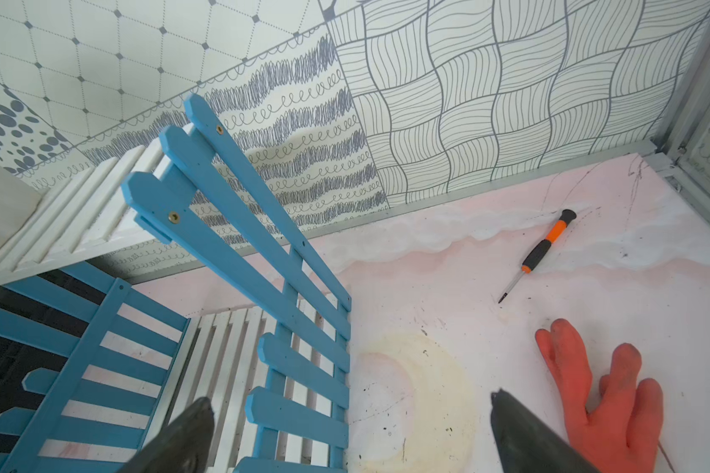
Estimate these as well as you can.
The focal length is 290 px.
[request] How far forward along the gripper's pointing direction does the orange glove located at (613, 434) sit relative to the gripper's fingertips?
[reply] Along where the gripper points, the separation between its tips and the orange glove is 7.6 cm.
[request] How much does the wrist need to advance for the fingertips to be even with the orange-and-black screwdriver?
[reply] Measured along the approach axis, the fingertips are short of the orange-and-black screwdriver by 23.6 cm.
[request] how to center the jaws on the orange glove? left or right, up or down, how much
[reply] Pointing the fingers straight at the orange glove calls for a shift of 20.4 cm right and 13.1 cm down.
[request] to reach the orange-and-black screwdriver do the jaws go right?
[reply] Yes.
